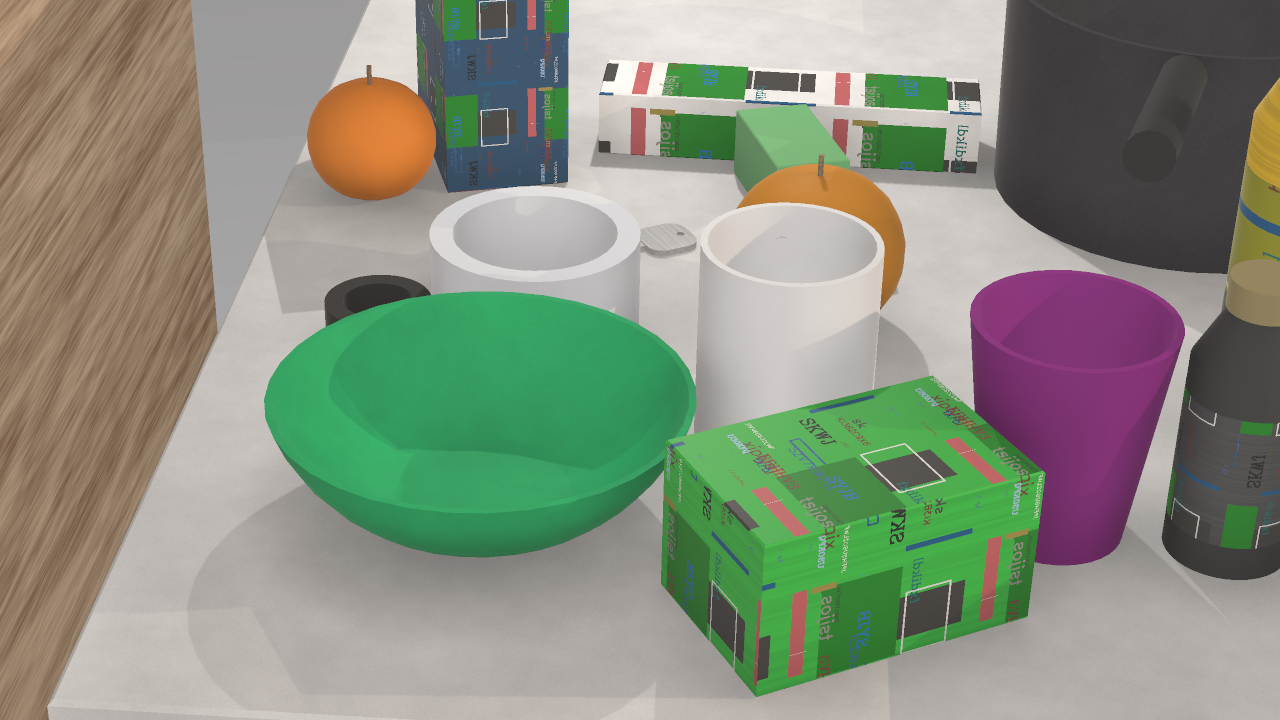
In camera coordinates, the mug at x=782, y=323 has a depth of 37 inches.
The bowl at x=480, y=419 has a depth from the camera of 40 inches.
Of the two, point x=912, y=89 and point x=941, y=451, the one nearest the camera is point x=941, y=451.
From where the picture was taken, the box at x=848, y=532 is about 33 inches away.
